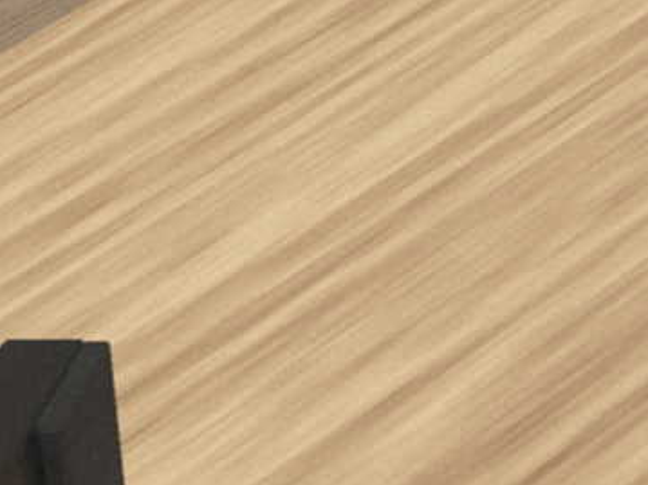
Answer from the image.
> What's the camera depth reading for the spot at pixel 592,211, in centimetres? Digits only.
21.2
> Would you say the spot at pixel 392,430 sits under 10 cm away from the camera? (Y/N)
N
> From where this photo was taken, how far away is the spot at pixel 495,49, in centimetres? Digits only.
23.1
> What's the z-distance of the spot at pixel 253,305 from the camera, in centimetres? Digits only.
21.7
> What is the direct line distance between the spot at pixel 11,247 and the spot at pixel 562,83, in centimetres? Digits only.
13.3
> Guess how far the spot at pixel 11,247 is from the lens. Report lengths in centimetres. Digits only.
23.1
